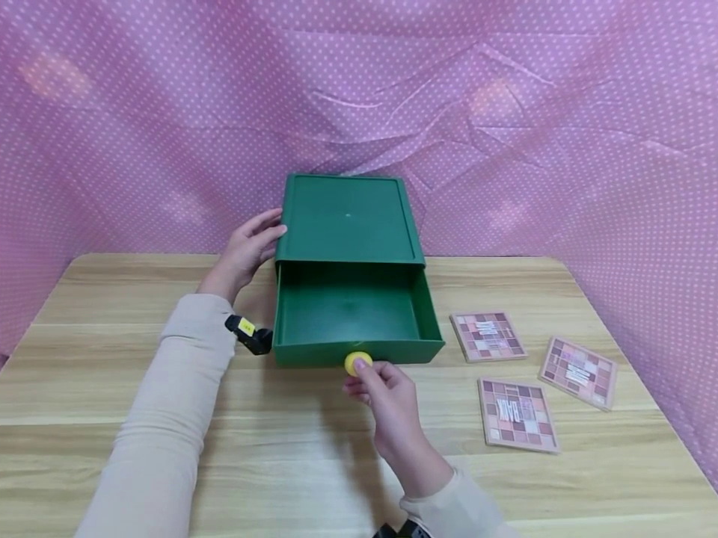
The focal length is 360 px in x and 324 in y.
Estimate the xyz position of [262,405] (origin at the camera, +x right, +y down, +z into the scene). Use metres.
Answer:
(-0.141, 0.221, 0.517)

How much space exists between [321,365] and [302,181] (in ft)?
1.065

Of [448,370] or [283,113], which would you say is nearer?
[283,113]

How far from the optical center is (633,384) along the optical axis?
1.974 feet

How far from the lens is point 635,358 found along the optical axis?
2.203 feet

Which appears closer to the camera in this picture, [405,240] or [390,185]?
[405,240]

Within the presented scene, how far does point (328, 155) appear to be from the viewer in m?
0.562

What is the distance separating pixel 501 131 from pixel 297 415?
57.1 centimetres

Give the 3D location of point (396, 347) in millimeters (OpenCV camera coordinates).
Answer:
(41, 98, 406)

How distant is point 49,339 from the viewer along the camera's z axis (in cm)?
55.0

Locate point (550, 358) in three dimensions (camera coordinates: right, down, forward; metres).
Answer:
(0.321, 0.167, 0.618)

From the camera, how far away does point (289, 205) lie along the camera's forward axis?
1.643ft

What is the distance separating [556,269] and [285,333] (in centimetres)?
60.5

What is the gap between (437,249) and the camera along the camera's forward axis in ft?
2.536

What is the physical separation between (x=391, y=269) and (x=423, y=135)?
0.251 metres

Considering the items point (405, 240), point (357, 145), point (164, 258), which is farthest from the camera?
point (164, 258)

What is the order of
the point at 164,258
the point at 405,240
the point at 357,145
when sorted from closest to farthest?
1. the point at 405,240
2. the point at 357,145
3. the point at 164,258

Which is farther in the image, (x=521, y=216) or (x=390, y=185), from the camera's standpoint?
(x=521, y=216)

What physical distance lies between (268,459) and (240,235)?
32.8 cm

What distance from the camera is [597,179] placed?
2.107 feet

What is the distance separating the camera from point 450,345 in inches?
24.54

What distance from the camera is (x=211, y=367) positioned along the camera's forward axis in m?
0.337

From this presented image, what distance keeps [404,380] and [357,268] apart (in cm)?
17.8
